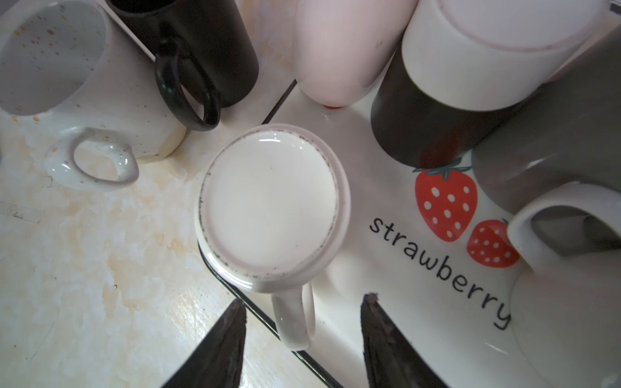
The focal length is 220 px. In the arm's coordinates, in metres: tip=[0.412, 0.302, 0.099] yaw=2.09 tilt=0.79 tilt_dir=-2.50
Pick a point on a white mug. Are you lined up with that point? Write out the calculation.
White mug: at (89, 59)
Where the gripper would land if lowered vertically: (302, 303)
Gap right in the image: about -0.181 m
Gap up in the image: about 0.173 m
Image right, in the arm's axes = (cos(yaw), sin(yaw)) = (cos(2.09), sin(2.09)) = (-0.496, 0.868)
Image up, in the arm's axes = (-sin(yaw), cos(yaw)) = (-0.868, -0.496)
Move = gap right * image right + gap up * image up = -0.181 * (-0.496, 0.868) + 0.173 * (-0.868, -0.496) = (-0.060, -0.243) m
Target = tip + move = (0.412, 0.302) + (-0.060, -0.243) = (0.352, 0.059) m
Length of the move = sqrt((-0.060)^2 + (-0.243)^2) = 0.250 m
Lined up (within 0.02 m)? 0.250 >= 0.02, so no
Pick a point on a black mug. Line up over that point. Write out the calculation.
Black mug: at (192, 33)
Where the gripper would land if lowered vertically: (302, 303)
Gap right in the image: about -0.074 m
Gap up in the image: about 0.160 m
Image right, in the arm's axes = (cos(yaw), sin(yaw)) = (cos(2.09), sin(2.09)) = (-0.496, 0.868)
Image up, in the arm's axes = (-sin(yaw), cos(yaw)) = (-0.868, -0.496)
Move = gap right * image right + gap up * image up = -0.074 * (-0.496, 0.868) + 0.160 * (-0.868, -0.496) = (-0.102, -0.144) m
Target = tip + move = (0.412, 0.302) + (-0.102, -0.144) = (0.310, 0.158) m
Length of the move = sqrt((-0.102)^2 + (-0.144)^2) = 0.176 m
Lined up to begin with (within 0.02 m)? 0.176 >= 0.02, so no
